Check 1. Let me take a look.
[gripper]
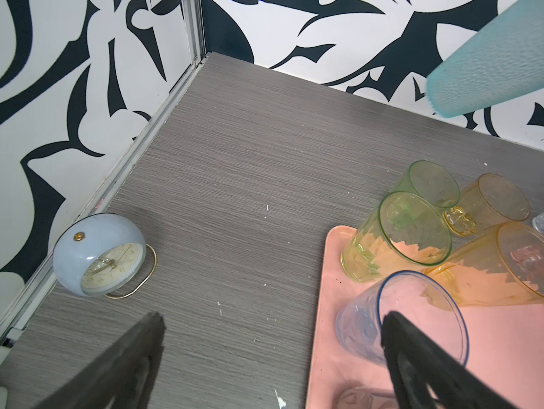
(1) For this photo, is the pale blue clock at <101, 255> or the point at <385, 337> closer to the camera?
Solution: point at <385, 337>
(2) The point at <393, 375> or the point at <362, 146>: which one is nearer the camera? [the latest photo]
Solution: point at <393, 375>
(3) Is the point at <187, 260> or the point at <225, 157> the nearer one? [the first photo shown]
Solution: point at <187, 260>
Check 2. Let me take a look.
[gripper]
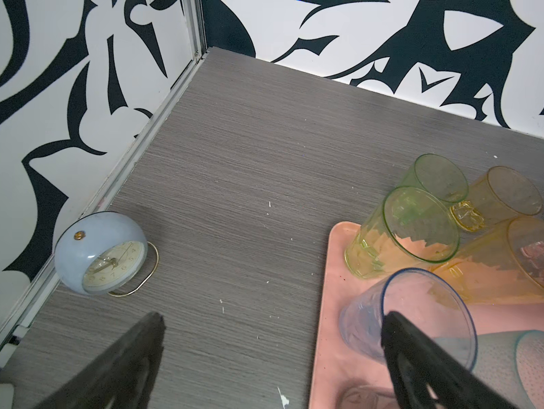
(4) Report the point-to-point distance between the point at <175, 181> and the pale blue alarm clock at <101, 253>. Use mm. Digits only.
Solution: 177
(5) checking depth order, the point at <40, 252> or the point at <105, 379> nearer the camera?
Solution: point at <105, 379>
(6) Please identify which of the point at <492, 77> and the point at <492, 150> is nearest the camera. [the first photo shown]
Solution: point at <492, 77>
